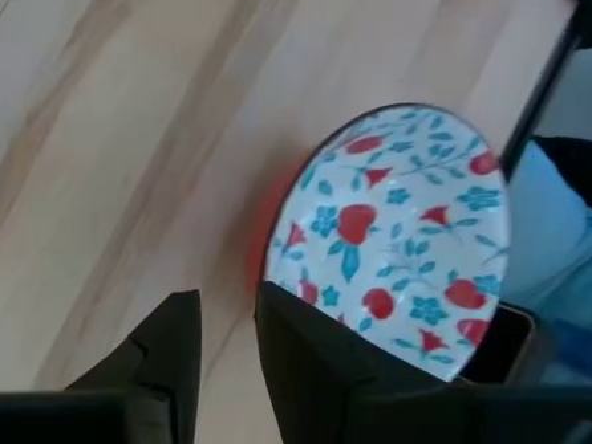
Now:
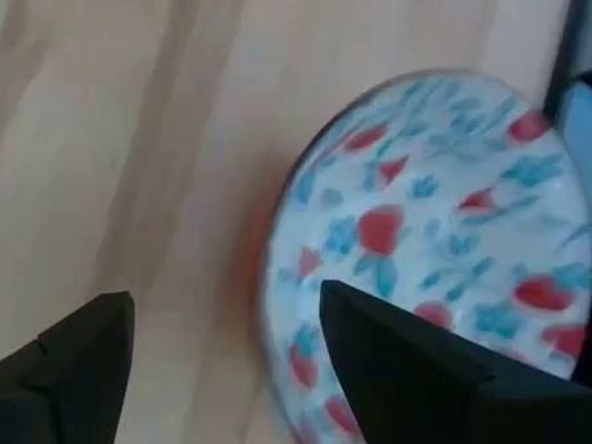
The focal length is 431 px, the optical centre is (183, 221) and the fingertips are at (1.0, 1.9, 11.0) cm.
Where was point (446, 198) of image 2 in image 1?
[412, 208]
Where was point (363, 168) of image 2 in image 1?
[354, 170]
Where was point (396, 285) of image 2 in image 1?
[356, 271]
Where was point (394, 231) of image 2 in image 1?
[366, 227]
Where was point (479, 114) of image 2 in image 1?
[451, 146]
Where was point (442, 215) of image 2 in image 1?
[406, 221]
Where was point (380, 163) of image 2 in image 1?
[368, 169]
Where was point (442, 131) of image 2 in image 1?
[421, 154]
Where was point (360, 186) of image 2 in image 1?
[349, 183]
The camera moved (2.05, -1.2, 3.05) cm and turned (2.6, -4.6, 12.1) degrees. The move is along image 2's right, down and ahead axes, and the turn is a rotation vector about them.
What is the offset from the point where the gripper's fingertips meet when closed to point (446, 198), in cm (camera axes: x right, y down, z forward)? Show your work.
Match in image 1: (412, 208)
Lens distortion: small
With the camera's turn undone = (412, 208) rotated by (-2.6, 4.6, -12.1) degrees = (451, 174)
Shift in y = 174 - 198 = -24 px
Pixels from centre = 174 - 221 = -47 px
Depth = (focal length * move down - pixels from centre * move ahead) / shift = (431 * (-1.2) - (-47) * 3.05) / (-24) = (-517.2 - (-143.35)) / (-24) = -373.85 / (-24) = 15.6 cm
Right of the camera = (x - centre x) * depth / focal length = (446 - 183) * 15.6 / 431 = 9.5 cm
Down from the camera = (y - centre y) * depth / focal length = (198 - 221) * 15.6 / 431 = -0.8 cm
From the fingertips = (right, down, depth) - fingertips = (9.5, -0.8, 15.6) - (1.0, 1.9, 11.0) = (8.5, -2.7, 4.6) cm
Between the fingers? no
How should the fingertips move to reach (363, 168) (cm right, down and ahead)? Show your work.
Match in image 1: (354, 170)
Lens distortion: small
With the camera's turn undone = (354, 170) rotated by (-2.6, 4.6, -12.1) degrees = (381, 149)
Shift in y = 149 - 168 = -19 px
Pixels from centre = 149 - 221 = -72 px
Depth = (focal length * move down - pixels from centre * move ahead) / shift = (431 * (-1.2) - (-72) * 3.05) / (-19) = (-517.2 - (-219.6)) / (-19) = -297.6 / (-19) = 15.7 cm
Right of the camera = (x - centre x) * depth / focal length = (363 - 183) * 15.7 / 431 = 6.6 cm
Down from the camera = (y - centre y) * depth / focal length = (168 - 221) * 15.7 / 431 = -1.9 cm
From the fingertips = (right, down, depth) - fingertips = (6.6, -1.9, 15.7) - (1.0, 1.9, 11.0) = (5.6, -3.8, 4.7) cm
Between the fingers? no
